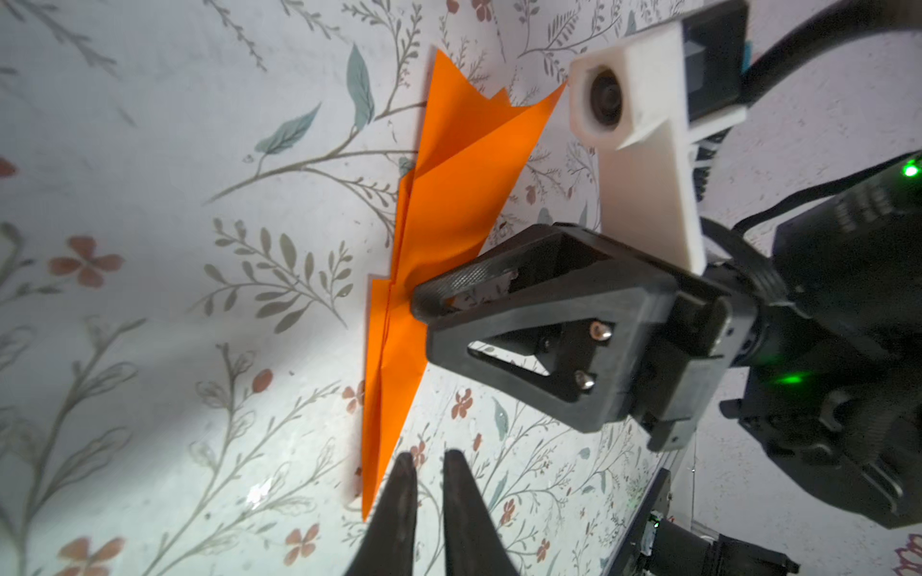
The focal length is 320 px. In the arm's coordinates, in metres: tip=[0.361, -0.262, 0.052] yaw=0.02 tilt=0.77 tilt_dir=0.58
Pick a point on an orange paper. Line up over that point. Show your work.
Orange paper: pixel (449, 197)
Where the gripper would land: (349, 405)
Error right in the picture: about 0.046 m
Error up in the picture: about 0.083 m
Picture right, in the arm's axes = (cos(yaw), sin(yaw)) = (cos(0.02), sin(0.02)) = (1.000, 0.020)
Picture up, in the arm's axes = (-sin(yaw), cos(yaw)) = (-0.020, 1.000)
Move = error right * picture right + error up * picture up = 0.046 * (1.000, 0.020) + 0.083 * (-0.020, 1.000) = (0.044, 0.084) m
New position = tip + move = (0.361, -0.262) + (0.044, 0.084) = (0.405, -0.178) m
Length of the move = sqrt(0.044^2 + 0.084^2) = 0.095 m
Lined up before moving (within 0.02 m)? 0.095 >= 0.02, so no
